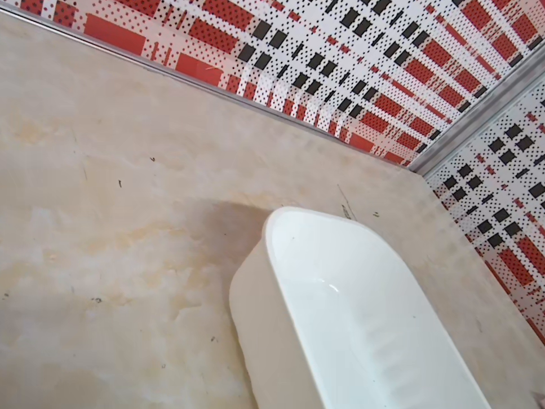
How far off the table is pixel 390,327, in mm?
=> It's 30 mm up.
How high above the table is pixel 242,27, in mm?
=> It's 60 mm up.
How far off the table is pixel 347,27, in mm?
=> It's 124 mm up.
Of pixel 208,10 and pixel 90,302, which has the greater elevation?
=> It's pixel 208,10.
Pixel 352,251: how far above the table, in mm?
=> Its height is 45 mm.
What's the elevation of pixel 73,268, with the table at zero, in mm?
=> It's 0 mm up.
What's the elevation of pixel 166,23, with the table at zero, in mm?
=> It's 26 mm up.
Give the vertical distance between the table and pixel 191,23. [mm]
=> It's 38 mm up.
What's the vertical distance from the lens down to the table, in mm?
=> The camera is at 192 mm.
